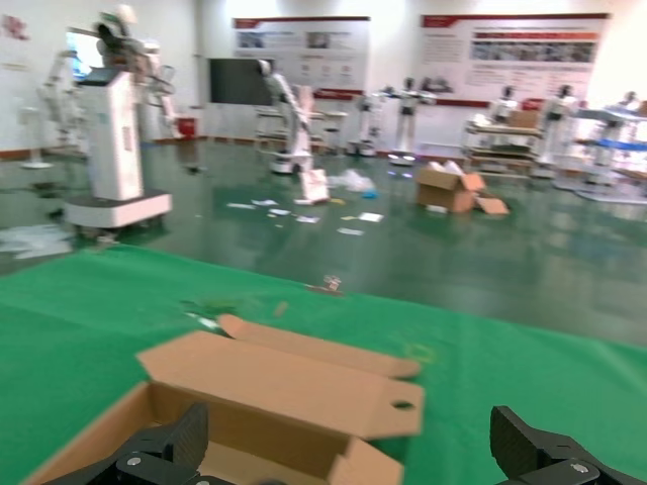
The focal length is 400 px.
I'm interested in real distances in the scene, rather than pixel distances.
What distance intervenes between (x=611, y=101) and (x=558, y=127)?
0.66 meters

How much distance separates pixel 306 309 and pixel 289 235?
2500mm

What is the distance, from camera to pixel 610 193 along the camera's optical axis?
465.6 centimetres

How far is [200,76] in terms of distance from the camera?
645.2 cm

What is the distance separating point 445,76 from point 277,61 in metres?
2.57

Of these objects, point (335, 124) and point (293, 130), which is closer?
point (293, 130)

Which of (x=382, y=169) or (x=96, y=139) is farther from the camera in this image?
(x=382, y=169)

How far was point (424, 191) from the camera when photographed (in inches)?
161.63

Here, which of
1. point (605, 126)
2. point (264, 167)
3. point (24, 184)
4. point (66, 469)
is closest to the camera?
point (66, 469)

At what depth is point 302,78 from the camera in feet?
20.14

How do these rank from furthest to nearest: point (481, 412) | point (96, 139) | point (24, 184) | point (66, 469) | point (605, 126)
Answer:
point (605, 126) > point (24, 184) > point (96, 139) > point (481, 412) > point (66, 469)

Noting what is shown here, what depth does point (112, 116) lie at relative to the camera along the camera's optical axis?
257.0 centimetres

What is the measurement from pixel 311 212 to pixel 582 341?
10.636 feet

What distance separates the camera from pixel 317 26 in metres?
5.83

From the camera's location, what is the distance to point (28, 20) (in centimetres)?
438.5

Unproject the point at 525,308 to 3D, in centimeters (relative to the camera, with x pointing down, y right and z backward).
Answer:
(36.9, 115.5, -228.0)

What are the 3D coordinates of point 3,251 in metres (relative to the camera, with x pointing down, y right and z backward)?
(0.037, -1.982, -2.408)

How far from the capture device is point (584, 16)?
474.9 centimetres

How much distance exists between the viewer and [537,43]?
4.97 m

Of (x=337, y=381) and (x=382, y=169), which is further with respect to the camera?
(x=382, y=169)

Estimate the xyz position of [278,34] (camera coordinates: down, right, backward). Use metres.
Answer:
(-3.229, -0.723, -6.040)

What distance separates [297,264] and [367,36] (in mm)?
4403

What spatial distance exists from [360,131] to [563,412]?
598.3 cm
